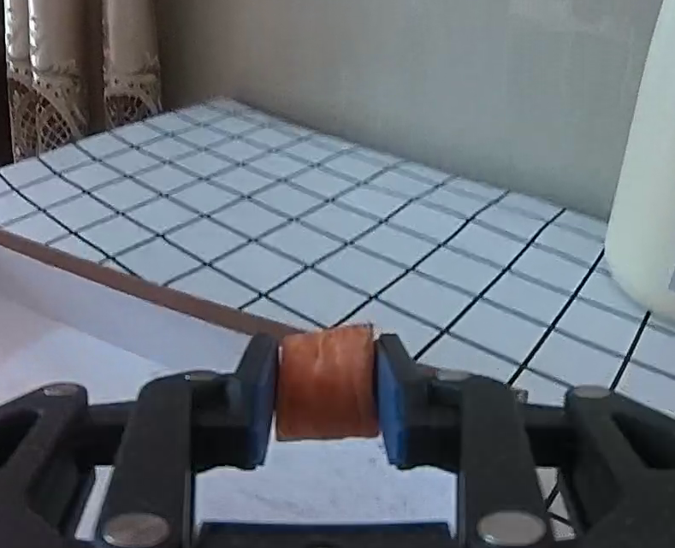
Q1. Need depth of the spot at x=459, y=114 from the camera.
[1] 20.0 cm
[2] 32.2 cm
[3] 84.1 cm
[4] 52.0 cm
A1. 4

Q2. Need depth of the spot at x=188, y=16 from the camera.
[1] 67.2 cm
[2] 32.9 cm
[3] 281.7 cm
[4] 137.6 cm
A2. 1

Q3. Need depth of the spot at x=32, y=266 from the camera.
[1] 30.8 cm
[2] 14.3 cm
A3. 1

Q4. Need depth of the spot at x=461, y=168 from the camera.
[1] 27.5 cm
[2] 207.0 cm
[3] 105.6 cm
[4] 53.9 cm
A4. 4

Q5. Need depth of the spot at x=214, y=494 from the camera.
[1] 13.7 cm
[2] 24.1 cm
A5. 2

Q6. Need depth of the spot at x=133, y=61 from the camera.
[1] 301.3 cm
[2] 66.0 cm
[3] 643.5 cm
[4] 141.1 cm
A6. 2

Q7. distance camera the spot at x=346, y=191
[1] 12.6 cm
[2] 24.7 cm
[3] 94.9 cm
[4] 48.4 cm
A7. 4

